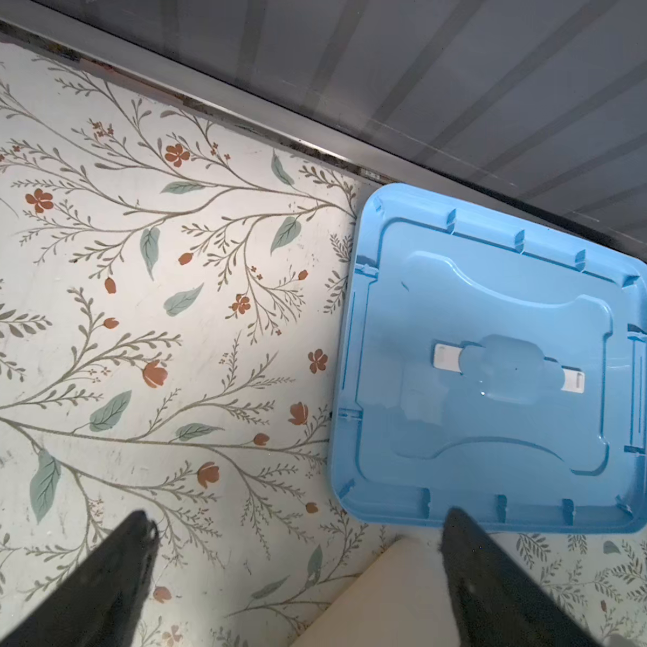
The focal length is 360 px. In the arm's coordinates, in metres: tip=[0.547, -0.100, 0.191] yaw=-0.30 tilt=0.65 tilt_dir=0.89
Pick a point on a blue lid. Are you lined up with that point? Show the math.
Blue lid: pixel (500, 359)
Where the gripper would land if lowered straight down: (226, 434)
Error right in the picture ~ 0.238 m
Error up in the picture ~ 0.050 m
Picture right, in the arm's axes = (cos(yaw), sin(yaw)) = (cos(-0.30), sin(-0.30)) = (0.955, -0.296)
Picture up, in the arm's axes = (-sin(yaw), cos(yaw)) = (0.296, 0.955)
Move = error right * picture right + error up * picture up = 0.238 * (0.955, -0.296) + 0.050 * (0.296, 0.955) = (0.242, -0.023) m
New position = tip + move = (0.547, -0.100) + (0.242, -0.023) = (0.789, -0.123) m
Distance to move = sqrt(0.242**2 + (-0.023)**2) = 0.243 m
Lined up (within 0.02 m)? 0.243 >= 0.02, so no
